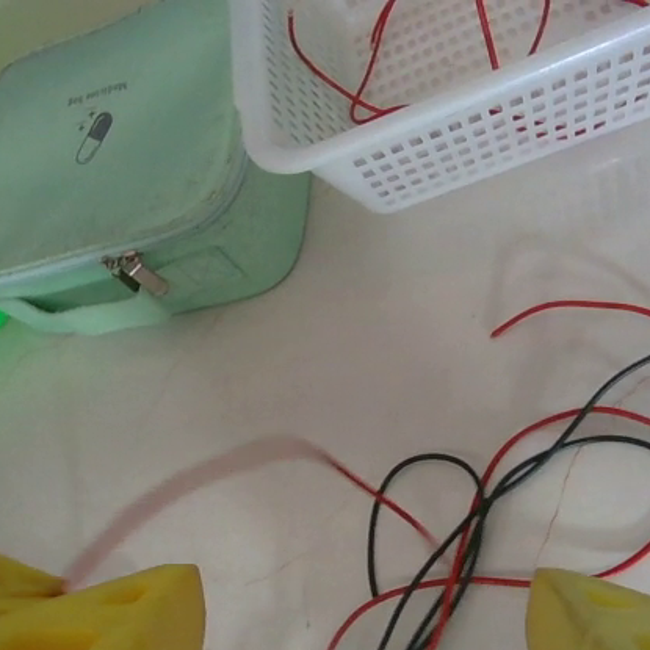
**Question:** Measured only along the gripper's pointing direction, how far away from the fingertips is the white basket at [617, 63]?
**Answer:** I'd say 0.247 m.

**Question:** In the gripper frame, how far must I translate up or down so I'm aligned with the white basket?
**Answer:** Looks like 0.075 m up.

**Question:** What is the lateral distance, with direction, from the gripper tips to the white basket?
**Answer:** Probably 0.115 m right.

